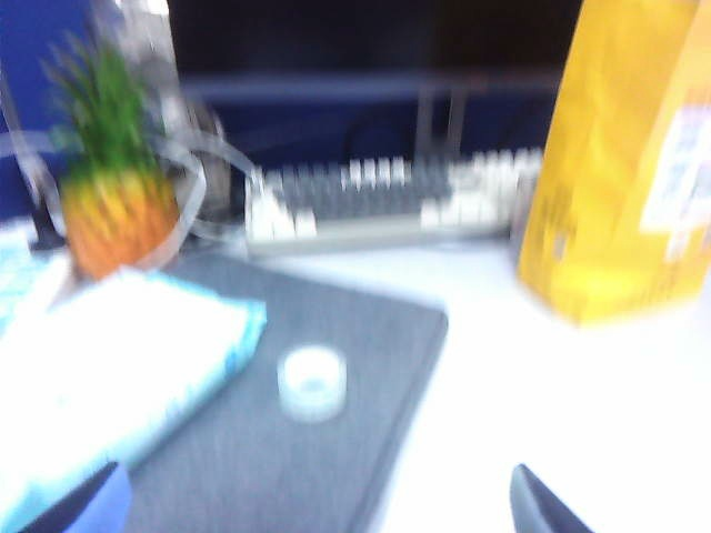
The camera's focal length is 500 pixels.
Measured point to point, point (467,315) and the grey mat @ (290,443) are 22.1 cm apart.
The range from the camera to point (456,388) is 38.0 cm.
From where the picture was taken, point (457,498) is about 29.8 cm away.
The grey mat @ (290,443) sits 30.0 cm from the camera.
The z-distance from the camera to point (467,315) is 46.2 cm.
Straight-line distance, point (149,493) to point (457,498): 17.1 cm.
The range from the camera to point (149,493) is 26.7 cm.
The range from the camera to point (678,398) is 37.1 cm.
